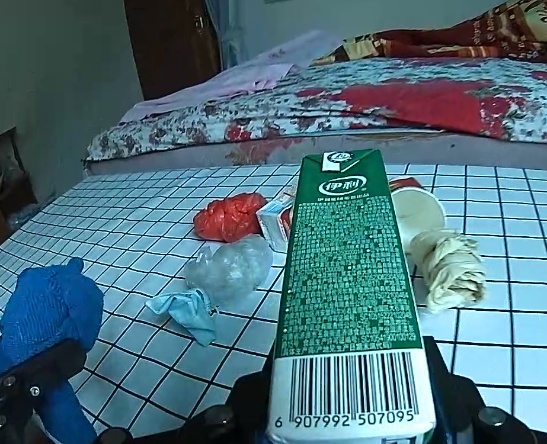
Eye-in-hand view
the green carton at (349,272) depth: 10.2 cm.
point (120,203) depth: 69.3 cm.
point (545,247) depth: 29.3 cm.
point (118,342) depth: 34.4 cm.
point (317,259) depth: 10.9 cm.
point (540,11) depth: 94.8 cm.
